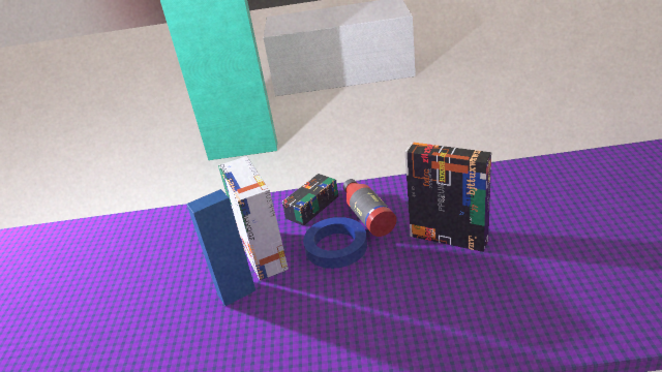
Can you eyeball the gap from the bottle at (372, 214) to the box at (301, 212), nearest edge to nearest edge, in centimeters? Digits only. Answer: 1.4
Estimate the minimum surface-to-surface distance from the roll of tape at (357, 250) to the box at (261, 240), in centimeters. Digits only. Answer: 4.1
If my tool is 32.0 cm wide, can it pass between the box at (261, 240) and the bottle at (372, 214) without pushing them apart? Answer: No.
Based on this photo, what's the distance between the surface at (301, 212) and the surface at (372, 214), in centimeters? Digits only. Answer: 14.6
